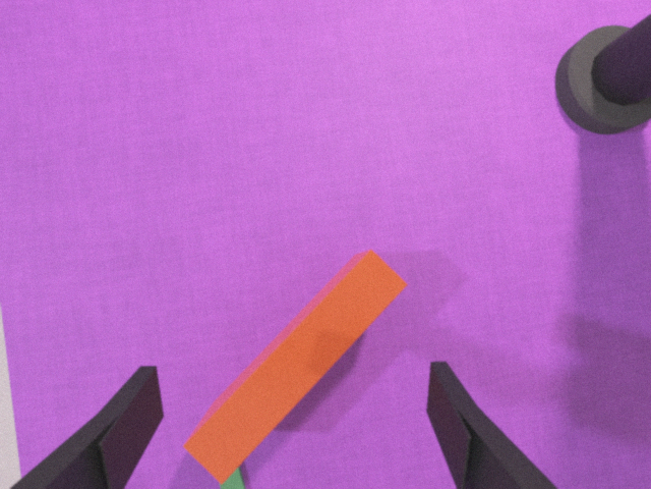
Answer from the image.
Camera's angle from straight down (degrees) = 5 deg
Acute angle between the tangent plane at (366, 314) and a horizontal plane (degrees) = 0 deg
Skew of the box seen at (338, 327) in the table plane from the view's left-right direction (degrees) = 46 deg
